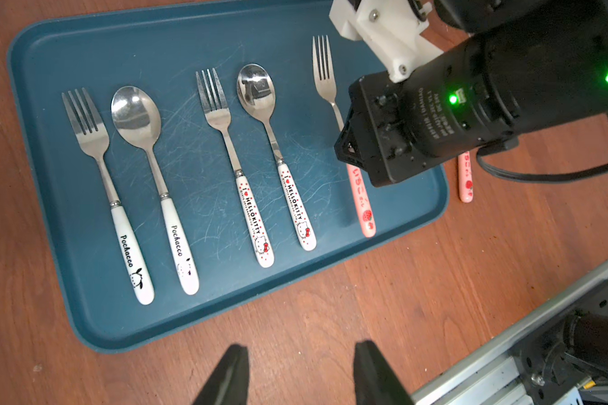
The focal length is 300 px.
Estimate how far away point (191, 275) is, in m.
0.251
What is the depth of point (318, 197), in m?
0.308
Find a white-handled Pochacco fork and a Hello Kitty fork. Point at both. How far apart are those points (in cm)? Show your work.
White-handled Pochacco fork: at (130, 250), depth ≈ 24.5 cm
Hello Kitty fork: at (234, 163), depth ≈ 28.6 cm
Gap across the image ≈ 10.1 cm
Depth gap = 28.6 − 24.5 = 4.1 cm
Straight-line distance = √(gap across the image² + depth gap²) = √(10.1² + 4.1²) = 10.9 cm
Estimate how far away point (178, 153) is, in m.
0.278
